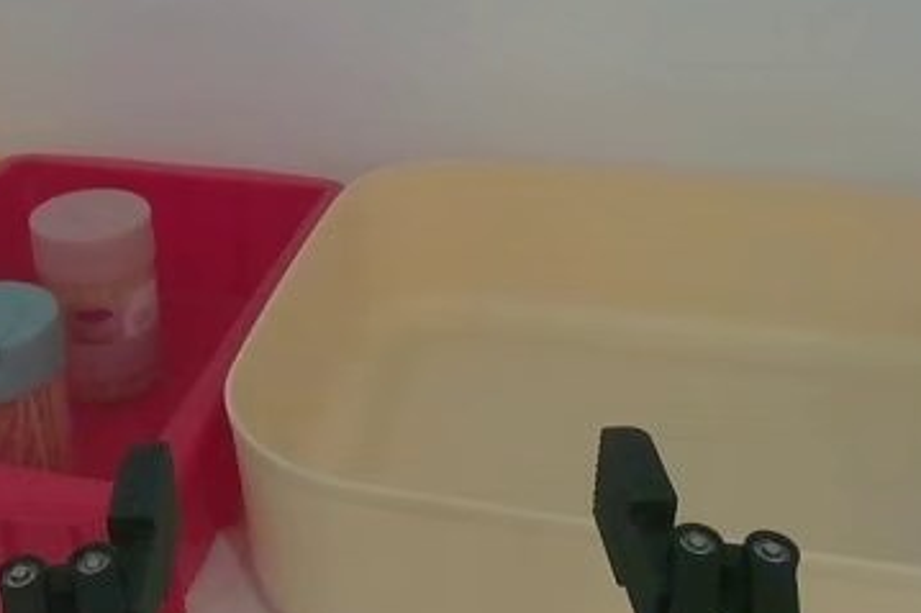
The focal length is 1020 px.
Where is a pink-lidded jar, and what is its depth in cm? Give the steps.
Pixel: (91, 237)
Opposite edges: (86, 190), (112, 399)
Size in the image = √((112 − 86)² + (399 − 190)²) = 211 px
Physical size ≈ 8.9 cm
Depth = focal length × physical size / size in the image = 1020 × 8.9 / 211 = 43.0 cm
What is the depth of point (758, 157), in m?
0.495
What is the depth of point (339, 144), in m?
0.543
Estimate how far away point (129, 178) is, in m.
0.498
